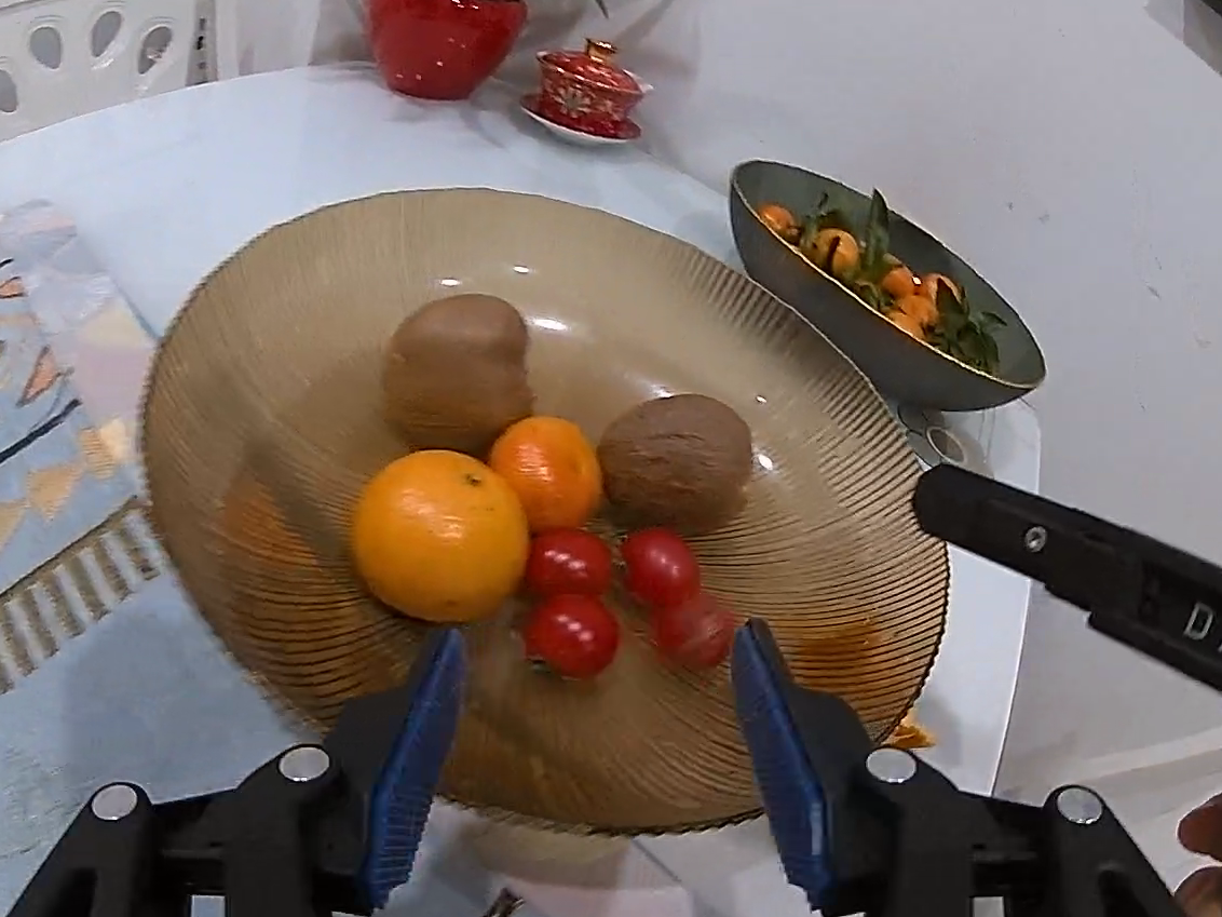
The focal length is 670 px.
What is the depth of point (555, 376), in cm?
29.9
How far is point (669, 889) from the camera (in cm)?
16.4
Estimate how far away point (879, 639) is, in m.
0.202
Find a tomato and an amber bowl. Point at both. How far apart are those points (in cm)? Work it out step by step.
Tomato: pixel (569, 632), depth ≈ 20.1 cm
Amber bowl: pixel (262, 442), depth ≈ 21.5 cm
Offset in the image plane ≈ 12.5 cm
Depth offset = 21.5 - 20.1 = 1.4 cm
Straight-line distance = √(offset in the image plane² + depth offset²) = √(12.5² + 1.4²) = 12.6 cm
